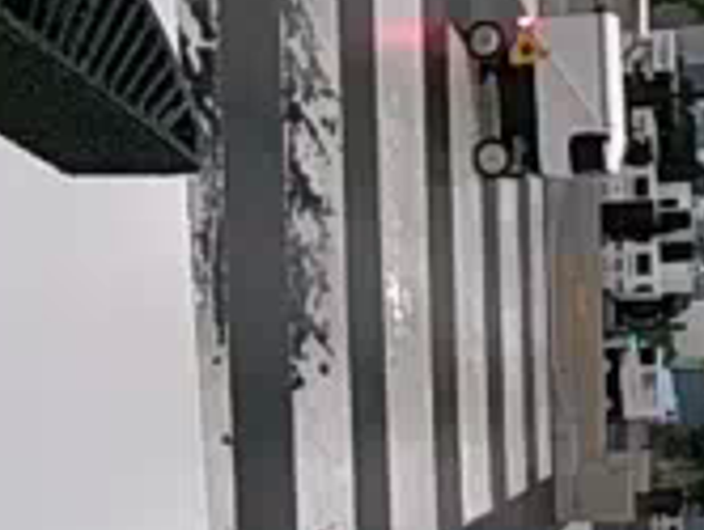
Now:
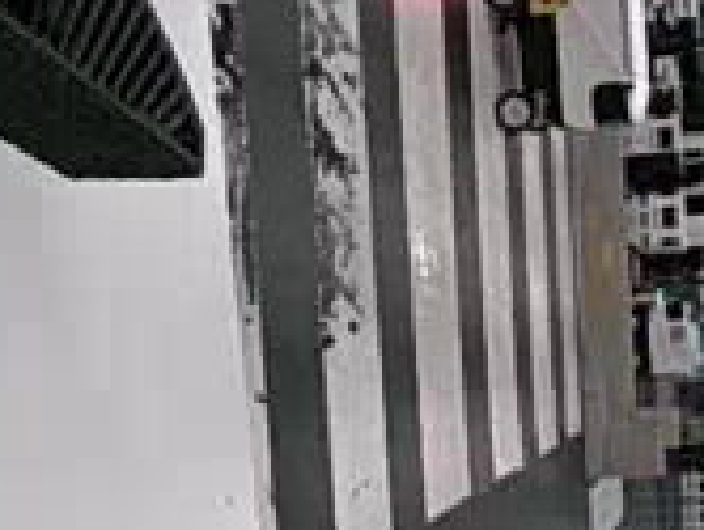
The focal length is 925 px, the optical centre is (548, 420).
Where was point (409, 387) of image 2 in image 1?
[379, 428]
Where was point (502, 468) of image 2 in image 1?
[471, 511]
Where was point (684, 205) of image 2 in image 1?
[659, 252]
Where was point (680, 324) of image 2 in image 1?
[652, 369]
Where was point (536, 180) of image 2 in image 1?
[512, 225]
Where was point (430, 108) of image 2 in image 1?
[408, 153]
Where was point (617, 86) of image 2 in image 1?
[593, 137]
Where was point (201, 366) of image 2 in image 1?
[159, 431]
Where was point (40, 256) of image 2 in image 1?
out of view
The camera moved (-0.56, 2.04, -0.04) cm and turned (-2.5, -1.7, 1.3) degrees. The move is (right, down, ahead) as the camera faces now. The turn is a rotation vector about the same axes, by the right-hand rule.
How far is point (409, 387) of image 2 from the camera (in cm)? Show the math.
Match in image 1: (379, 428)
Lens distortion: small
Without the rotation = (379, 428) rotated by (2.5, 1.7, -1.3) degrees = (407, 391)
Parallax in y = 391 − 387 = 4 px, too small to triangulate
Estimated depth ≈ 309.5 cm
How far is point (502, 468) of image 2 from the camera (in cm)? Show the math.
Match in image 1: (471, 511)
Lens distortion: small
Without the rotation = (471, 511) rotated by (2.5, 1.7, -1.3) degrees = (500, 472)
Parallax in y = 472 − 468 = 4 px, too small to triangulate
Estimated depth ≈ 423.9 cm
